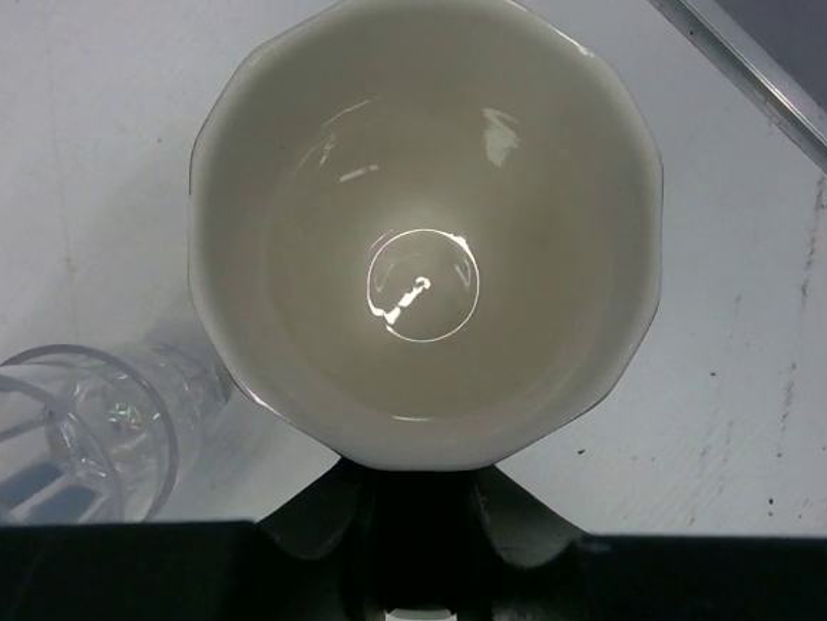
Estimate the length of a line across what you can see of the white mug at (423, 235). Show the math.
Physical size ≈ 7.7 cm
Opposite edges: (191, 235), (660, 235)
Size in pixels = 660 - 191 = 469 px
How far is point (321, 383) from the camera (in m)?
0.107
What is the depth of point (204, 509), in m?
0.245
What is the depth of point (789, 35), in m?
0.233
